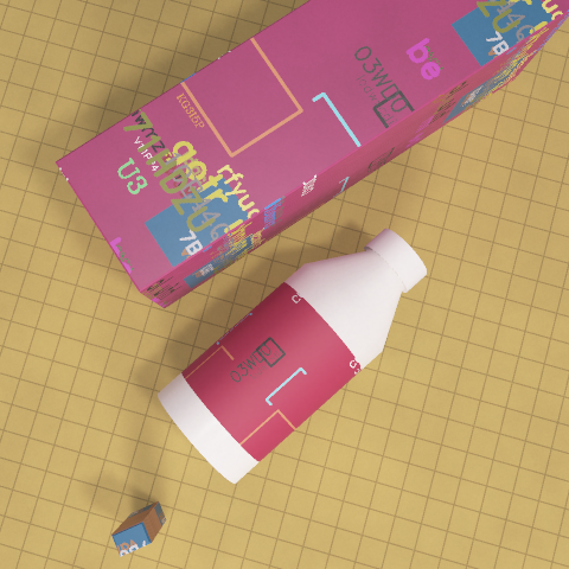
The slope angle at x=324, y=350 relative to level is 18°.
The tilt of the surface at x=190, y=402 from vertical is 60°.
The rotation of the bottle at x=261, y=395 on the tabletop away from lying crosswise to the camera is 42°.
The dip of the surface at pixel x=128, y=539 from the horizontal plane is 0°.
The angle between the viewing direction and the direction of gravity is 6°.
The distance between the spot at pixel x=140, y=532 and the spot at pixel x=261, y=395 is 3 in.
